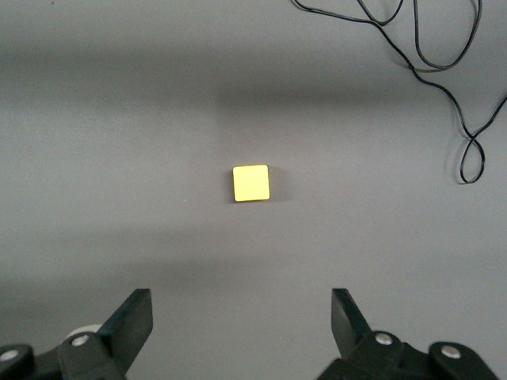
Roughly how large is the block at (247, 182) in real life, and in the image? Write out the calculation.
Physical span ≈ 5.2 cm
Endpoints: (233, 184), (269, 181)
Span in the image = √((269 - 233)² + (184 - 181)²) = 36 px
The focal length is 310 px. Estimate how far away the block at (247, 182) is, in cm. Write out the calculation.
Depth = focal length · physical span / span in the image = 310 · 5.2 / 36 = 44.8 cm
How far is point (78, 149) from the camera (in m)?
0.497
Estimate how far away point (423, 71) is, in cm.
47.9
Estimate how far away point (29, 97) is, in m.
0.489
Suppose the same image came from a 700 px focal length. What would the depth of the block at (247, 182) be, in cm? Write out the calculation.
Depth = focal length · physical span / span in the image = 700 · 5.2 / 36 = 101.1 cm
